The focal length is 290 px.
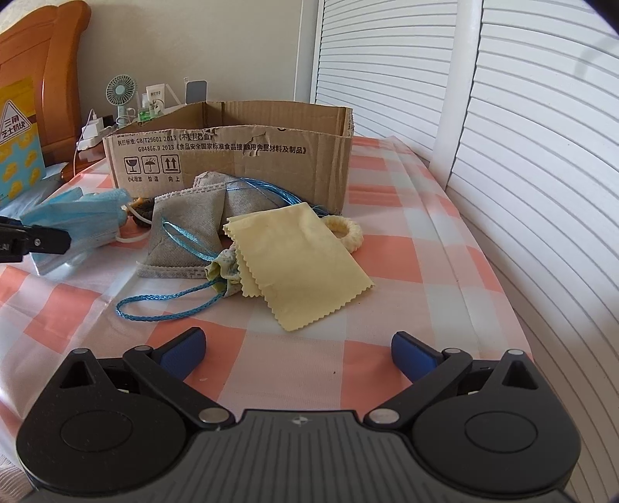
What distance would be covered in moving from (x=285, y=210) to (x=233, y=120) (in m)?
0.318

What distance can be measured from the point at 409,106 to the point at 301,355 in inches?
21.28

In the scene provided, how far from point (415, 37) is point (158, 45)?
840 mm

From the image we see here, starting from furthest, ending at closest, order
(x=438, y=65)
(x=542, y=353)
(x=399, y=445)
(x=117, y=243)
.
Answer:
(x=438, y=65), (x=542, y=353), (x=117, y=243), (x=399, y=445)

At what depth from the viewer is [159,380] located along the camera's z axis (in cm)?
7.3

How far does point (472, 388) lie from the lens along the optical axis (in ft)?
0.278

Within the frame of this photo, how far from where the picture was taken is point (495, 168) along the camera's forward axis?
0.300 metres

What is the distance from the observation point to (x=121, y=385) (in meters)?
0.081

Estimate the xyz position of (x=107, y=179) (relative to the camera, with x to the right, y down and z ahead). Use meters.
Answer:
(-0.269, -0.117, 0.320)

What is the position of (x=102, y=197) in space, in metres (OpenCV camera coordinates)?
(-0.148, -0.050, 0.173)

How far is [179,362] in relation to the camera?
10.9 cm

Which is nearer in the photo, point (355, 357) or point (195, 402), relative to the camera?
point (195, 402)

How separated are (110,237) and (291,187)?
0.512ft

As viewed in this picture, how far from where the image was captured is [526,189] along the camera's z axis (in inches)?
10.17

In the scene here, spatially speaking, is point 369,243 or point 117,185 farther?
point 117,185

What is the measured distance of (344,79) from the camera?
0.712 m

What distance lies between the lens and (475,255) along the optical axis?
0.727 ft

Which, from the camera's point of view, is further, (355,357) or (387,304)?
(387,304)

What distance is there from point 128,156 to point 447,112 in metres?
0.428

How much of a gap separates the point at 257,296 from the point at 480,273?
0.576 feet

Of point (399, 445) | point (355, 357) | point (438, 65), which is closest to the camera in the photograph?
point (399, 445)

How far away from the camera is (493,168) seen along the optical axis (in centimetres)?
30.3

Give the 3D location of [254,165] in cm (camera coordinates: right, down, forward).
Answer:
(-4.0, -8.4, 23.3)
